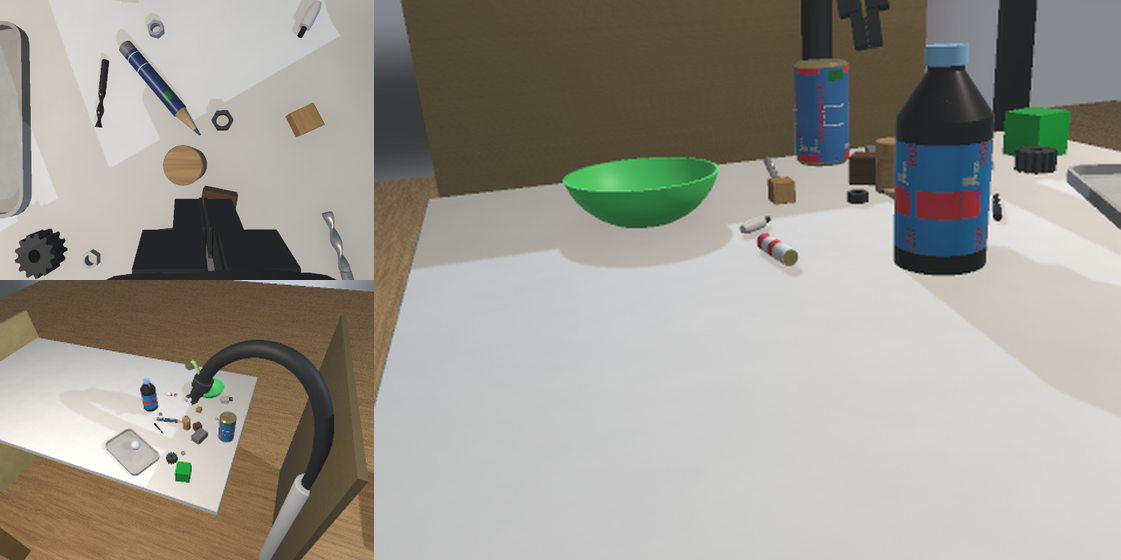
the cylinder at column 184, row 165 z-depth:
24 cm
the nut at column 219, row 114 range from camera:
28 cm
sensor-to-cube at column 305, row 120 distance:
26 cm
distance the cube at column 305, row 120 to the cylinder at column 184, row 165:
12 cm
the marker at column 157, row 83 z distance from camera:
29 cm
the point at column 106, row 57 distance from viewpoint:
31 cm
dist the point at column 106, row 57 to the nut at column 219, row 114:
14 cm
